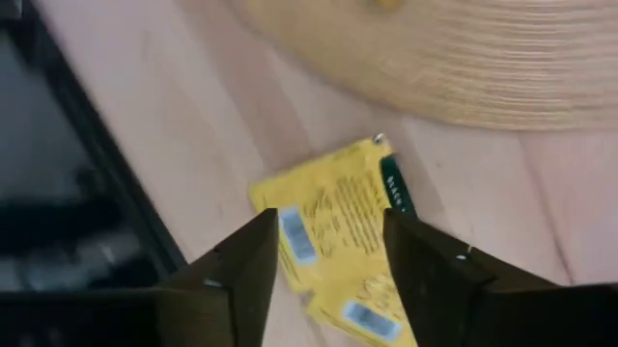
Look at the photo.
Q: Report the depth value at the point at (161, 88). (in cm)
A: The depth is 16.2 centimetres.
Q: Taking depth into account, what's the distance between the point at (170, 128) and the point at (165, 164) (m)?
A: Roughly 0.020 metres in a straight line.
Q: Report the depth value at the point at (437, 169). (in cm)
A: Estimated at 14.9 centimetres.
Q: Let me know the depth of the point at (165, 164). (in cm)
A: I'd estimate 17.0 centimetres.
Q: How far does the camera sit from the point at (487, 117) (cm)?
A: Close to 14.0 centimetres.
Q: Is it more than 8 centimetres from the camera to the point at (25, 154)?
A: Yep
